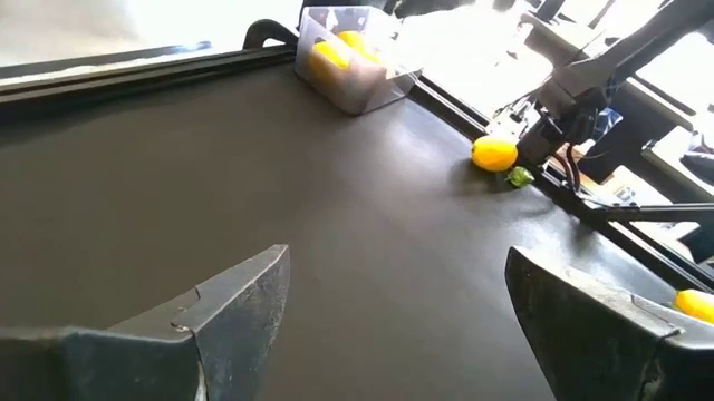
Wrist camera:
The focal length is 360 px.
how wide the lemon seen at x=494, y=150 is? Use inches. 2.5 in.
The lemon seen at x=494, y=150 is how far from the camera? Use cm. 51.9 cm.
